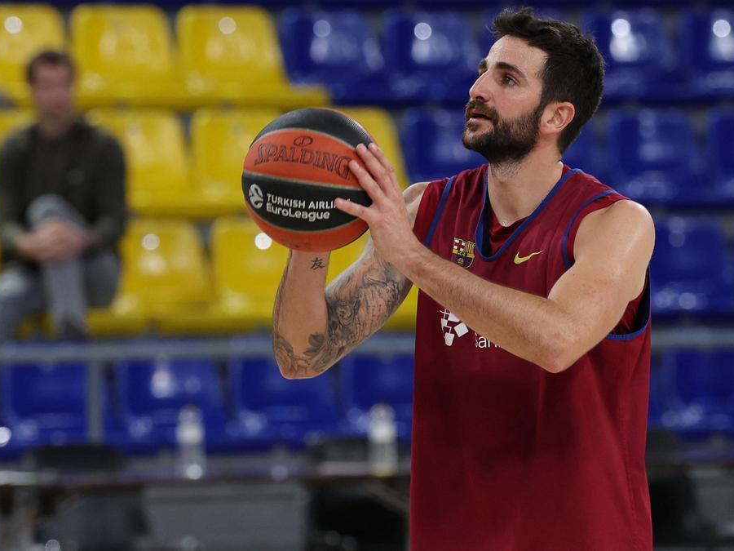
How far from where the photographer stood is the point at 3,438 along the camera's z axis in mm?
14197

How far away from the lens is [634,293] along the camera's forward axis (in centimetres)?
601

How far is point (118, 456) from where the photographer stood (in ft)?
41.1

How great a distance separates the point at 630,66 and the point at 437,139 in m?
2.03

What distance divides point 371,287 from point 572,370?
706 millimetres

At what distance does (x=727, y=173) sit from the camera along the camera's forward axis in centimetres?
1897

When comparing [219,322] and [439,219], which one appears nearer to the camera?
[439,219]

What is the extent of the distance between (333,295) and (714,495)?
30.0 feet

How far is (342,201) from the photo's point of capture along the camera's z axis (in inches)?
223

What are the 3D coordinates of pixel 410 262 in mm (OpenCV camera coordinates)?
(89, -27, 5667)

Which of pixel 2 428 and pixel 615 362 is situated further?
pixel 2 428

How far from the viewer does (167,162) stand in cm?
1727

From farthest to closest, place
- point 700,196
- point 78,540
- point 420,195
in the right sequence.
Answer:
point 700,196
point 78,540
point 420,195

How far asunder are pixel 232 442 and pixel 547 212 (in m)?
8.66

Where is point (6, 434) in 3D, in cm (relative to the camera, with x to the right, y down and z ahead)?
(-184, 81, 1424)

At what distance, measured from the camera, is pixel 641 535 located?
5973 mm

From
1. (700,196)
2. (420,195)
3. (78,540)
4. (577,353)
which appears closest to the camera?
(577,353)

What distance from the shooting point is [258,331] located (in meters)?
15.7

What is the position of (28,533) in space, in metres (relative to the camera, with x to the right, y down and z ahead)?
(-1.36, 1.04, 11.24)

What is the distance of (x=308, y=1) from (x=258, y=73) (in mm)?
1743

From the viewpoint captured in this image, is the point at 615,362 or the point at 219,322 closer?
the point at 615,362

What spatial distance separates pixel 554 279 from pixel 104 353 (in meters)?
7.63

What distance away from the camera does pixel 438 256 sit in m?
5.73
